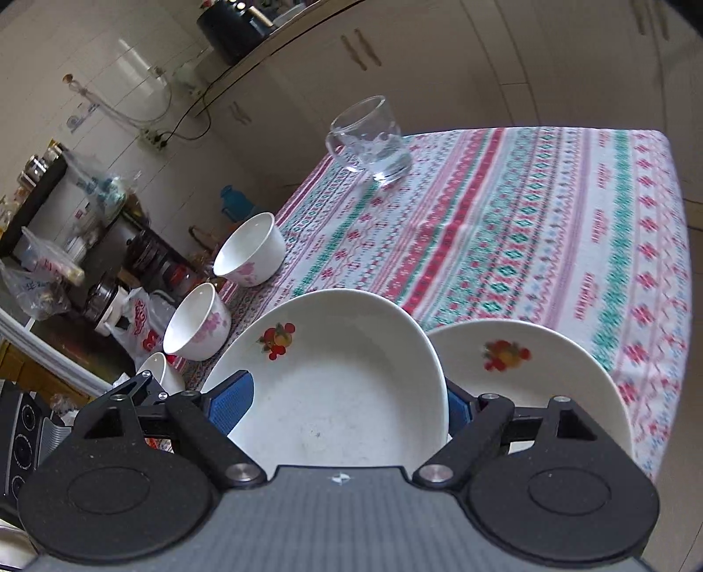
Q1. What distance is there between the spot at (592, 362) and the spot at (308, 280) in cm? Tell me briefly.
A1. Straight line: 31.4 cm.

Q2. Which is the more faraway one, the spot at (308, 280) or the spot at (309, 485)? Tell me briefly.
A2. The spot at (308, 280).

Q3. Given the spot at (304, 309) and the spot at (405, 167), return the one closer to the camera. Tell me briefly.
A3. The spot at (304, 309) is nearer the lens.

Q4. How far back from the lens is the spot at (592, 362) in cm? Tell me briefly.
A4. Its depth is about 11.9 cm.

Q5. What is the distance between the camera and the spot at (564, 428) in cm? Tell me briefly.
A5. Depth: 7.3 cm.

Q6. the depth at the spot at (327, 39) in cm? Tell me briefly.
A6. Close to 79.7 cm.

